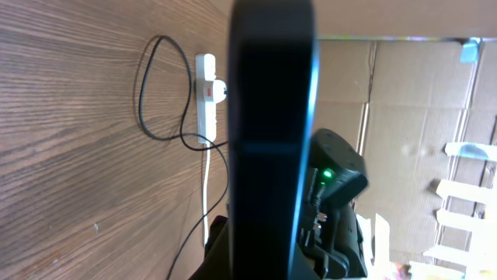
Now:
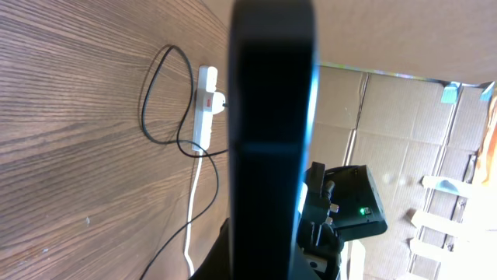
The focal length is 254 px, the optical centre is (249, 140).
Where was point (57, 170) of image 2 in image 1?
[54, 180]
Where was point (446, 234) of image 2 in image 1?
[476, 202]
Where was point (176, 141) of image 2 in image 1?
[180, 135]
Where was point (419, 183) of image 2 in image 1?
[442, 151]
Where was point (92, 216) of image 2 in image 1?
[100, 222]
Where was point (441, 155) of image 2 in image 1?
[464, 119]
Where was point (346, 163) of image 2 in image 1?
[361, 138]
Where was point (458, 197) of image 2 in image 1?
[486, 161]
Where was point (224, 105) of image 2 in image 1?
[225, 93]
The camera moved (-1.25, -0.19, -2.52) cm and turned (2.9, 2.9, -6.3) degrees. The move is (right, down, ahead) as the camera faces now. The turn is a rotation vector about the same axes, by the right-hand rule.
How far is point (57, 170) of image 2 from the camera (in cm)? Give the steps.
Same point in image 1: (54, 180)
Lens distortion: small
Without the rotation = (54, 180) rotated by (-2.9, -2.9, 6.3) degrees = (27, 172)
Parallax in x = 27 - 57 = -30 px
Pixels from centre = 27 - 249 = -222 px
Depth = (focal length * move right - pixels from centre * move ahead) / parallax = (254 * (-1.25) - (-222) * (-2.52)) / (-30) = (-317.5 - 559.44) / (-30) = -876.94 / (-30) = 29.2 cm
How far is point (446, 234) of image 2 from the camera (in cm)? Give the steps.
Same point in image 1: (476, 202)
Lens distortion: small
Without the rotation = (476, 202) rotated by (-2.9, -2.9, 6.3) degrees = (449, 236)
Parallax in x = 449 - 446 = 3 px, too small to triangulate
Estimated depth ≈ 91.6 cm
